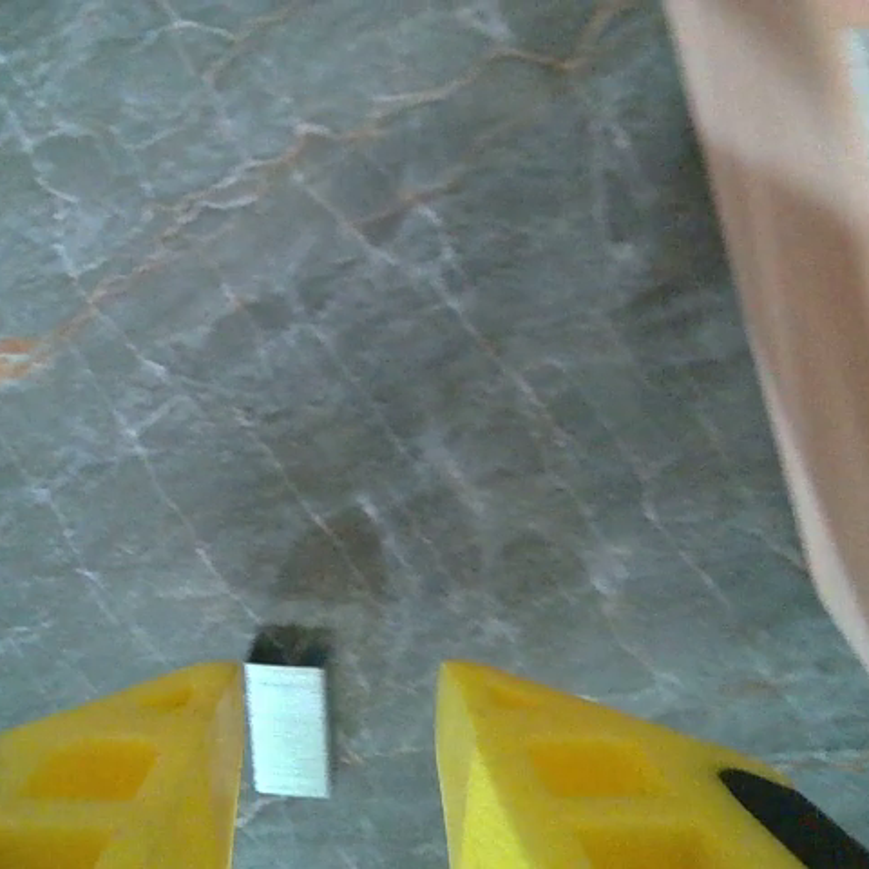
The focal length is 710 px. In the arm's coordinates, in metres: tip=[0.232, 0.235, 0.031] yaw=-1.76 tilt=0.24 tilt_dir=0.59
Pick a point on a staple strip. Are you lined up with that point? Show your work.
Staple strip: pixel (288, 728)
Going straight down, the gripper lands at: (359, 626)
Offset right in the image ~ -0.011 m
Offset up in the image ~ -0.016 m
Image right, in the arm's axes = (cos(yaw), sin(yaw)) = (cos(-1.76), sin(-1.76)) = (-0.188, -0.982)
Image up, in the arm's axes = (-sin(yaw), cos(yaw)) = (0.982, -0.188)
Move = offset right * image right + offset up * image up = -0.011 * (-0.188, -0.982) + (-0.016) * (0.982, -0.188) = (-0.014, 0.014) m
Target = tip + move = (0.232, 0.235) + (-0.014, 0.014) = (0.218, 0.249) m
Length of the move = sqrt((-0.014)**2 + 0.014**2) = 0.01980 m
Lined up (within 0.02 m)? 0.01980 < 0.02, so yes
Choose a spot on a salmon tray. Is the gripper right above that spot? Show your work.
Salmon tray: pixel (784, 308)
Going straight down, the gripper lands at: (359, 626)
Offset right in the image ~ 0.053 m
Offset up in the image ~ 0.050 m
Image right, in the arm's axes = (cos(yaw), sin(yaw)) = (cos(-1.76), sin(-1.76)) = (-0.188, -0.982)
Image up, in the arm's axes = (-sin(yaw), cos(yaw)) = (0.982, -0.188)
Move = offset right * image right + offset up * image up = 0.053 * (-0.188, -0.982) + 0.050 * (0.982, -0.188) = (0.039, -0.061) m
Target = tip + move = (0.232, 0.235) + (0.039, -0.061) = (0.271, 0.174) m
Length of the move = sqrt(0.039**2 + (-0.061)**2) = 0.072 m
Lined up (within 0.02 m)? 0.072 >= 0.02, so no
